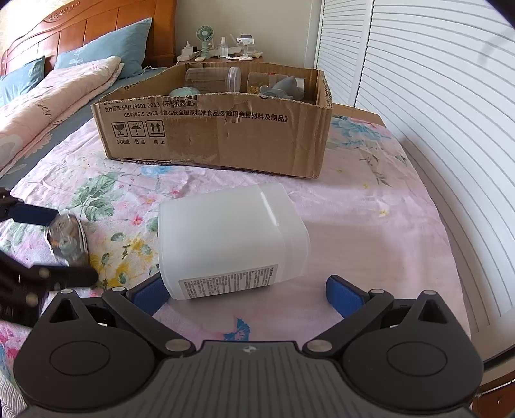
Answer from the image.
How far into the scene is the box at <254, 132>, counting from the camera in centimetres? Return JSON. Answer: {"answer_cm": 19.9}
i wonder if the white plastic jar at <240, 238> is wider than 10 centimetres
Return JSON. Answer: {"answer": false}
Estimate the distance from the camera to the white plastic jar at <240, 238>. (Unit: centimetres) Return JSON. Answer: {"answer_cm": 12.7}
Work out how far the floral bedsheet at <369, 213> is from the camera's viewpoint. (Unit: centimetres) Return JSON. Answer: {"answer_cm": 19.6}
